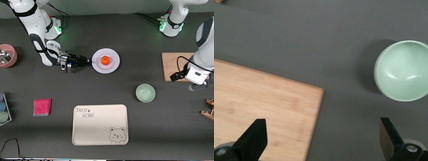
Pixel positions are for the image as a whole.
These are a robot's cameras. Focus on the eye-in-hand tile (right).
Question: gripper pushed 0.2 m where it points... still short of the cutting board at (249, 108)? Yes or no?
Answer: Yes

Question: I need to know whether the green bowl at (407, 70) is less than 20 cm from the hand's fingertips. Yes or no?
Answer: No

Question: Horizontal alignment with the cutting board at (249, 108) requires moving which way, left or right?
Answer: Left

